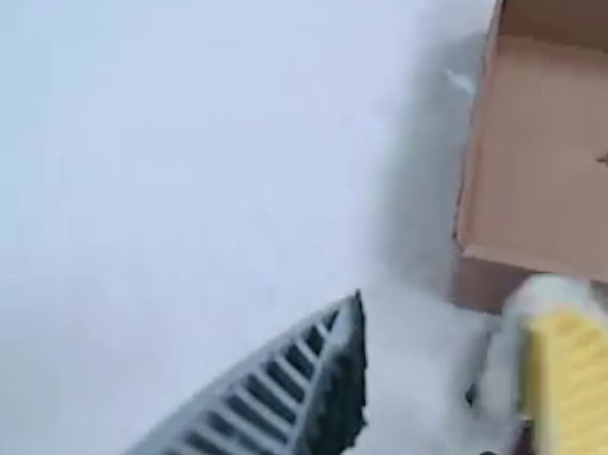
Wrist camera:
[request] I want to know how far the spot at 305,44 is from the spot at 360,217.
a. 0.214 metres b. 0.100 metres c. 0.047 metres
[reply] b. 0.100 metres
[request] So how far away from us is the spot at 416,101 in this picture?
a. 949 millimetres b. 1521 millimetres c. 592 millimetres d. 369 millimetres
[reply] d. 369 millimetres
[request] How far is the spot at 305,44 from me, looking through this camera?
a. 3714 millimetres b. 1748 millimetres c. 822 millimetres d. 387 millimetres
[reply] d. 387 millimetres
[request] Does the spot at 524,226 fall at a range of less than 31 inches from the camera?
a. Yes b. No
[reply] a. Yes
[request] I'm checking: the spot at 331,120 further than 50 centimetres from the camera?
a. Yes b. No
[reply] b. No
